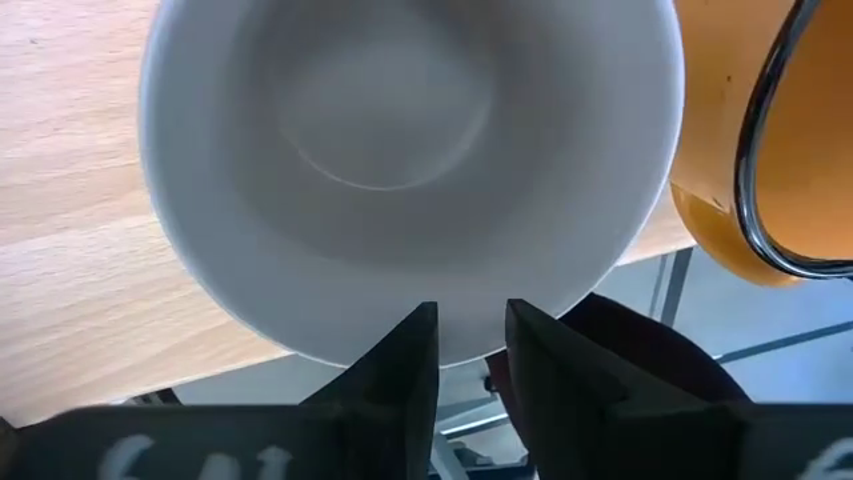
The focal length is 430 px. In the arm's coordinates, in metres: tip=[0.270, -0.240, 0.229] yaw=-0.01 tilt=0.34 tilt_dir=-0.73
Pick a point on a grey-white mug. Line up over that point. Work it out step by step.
Grey-white mug: at (401, 160)
Spot straight below the gripper: (444, 267)
Error right in the image ≈ -0.003 m
Error up in the image ≈ 0.016 m
Image right, in the arm's axes = (cos(yaw), sin(yaw)) = (cos(-0.01), sin(-0.01)) = (1.000, -0.010)
Image up, in the arm's axes = (-sin(yaw), cos(yaw)) = (0.010, 1.000)
Move = error right × image right + error up × image up = -0.003 × (1.000, -0.010) + 0.016 × (0.010, 1.000) = (-0.003, 0.016) m
Target = tip + move = (0.270, -0.240) + (-0.003, 0.016) = (0.267, -0.224) m
Distance to move = √((-0.003)² + 0.016²) = 0.016 m
Already lined up (within 0.02 m)? 0.016 < 0.02, so yes
